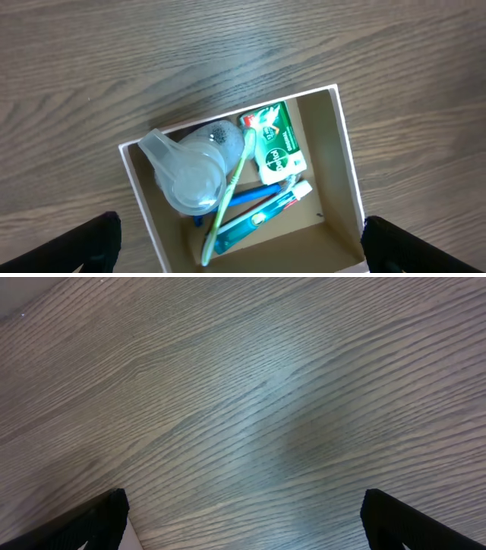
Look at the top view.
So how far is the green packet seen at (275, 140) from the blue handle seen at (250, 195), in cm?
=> They're about 7.7 centimetres apart.
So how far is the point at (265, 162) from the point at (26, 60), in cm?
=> They're about 28.7 centimetres apart.
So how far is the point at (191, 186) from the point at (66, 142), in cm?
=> They're about 23.0 centimetres apart.
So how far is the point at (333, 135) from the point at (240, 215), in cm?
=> They're about 15.9 centimetres apart.
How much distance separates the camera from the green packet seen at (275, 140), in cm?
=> I'd say 28.3 centimetres.
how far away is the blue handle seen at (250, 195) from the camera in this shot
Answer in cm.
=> I'd estimate 30.5 centimetres.
